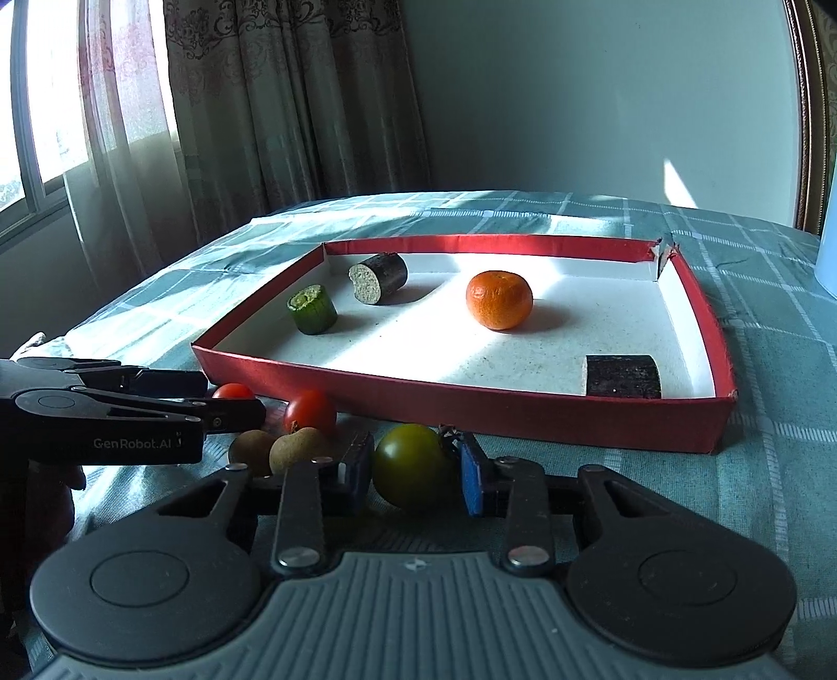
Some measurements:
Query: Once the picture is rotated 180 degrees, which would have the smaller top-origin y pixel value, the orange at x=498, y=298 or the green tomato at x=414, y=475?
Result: the green tomato
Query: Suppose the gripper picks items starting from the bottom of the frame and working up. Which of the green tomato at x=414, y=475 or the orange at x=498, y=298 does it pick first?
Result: the green tomato
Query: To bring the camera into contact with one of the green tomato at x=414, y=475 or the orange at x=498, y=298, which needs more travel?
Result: the orange
